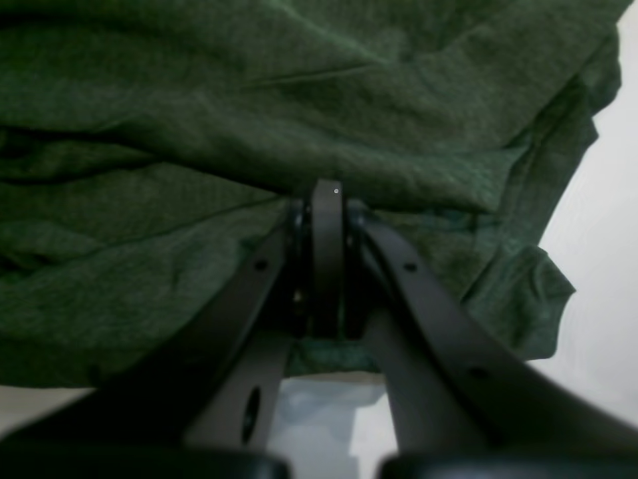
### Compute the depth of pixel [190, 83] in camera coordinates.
13.5 cm

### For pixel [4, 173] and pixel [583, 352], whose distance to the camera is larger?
pixel [583, 352]

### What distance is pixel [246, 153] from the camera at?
13.6 cm

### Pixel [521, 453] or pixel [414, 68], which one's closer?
pixel [521, 453]

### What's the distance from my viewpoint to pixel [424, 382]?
6.5 cm

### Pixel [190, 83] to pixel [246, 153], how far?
3.2 cm

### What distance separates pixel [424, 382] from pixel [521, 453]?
2.7 cm

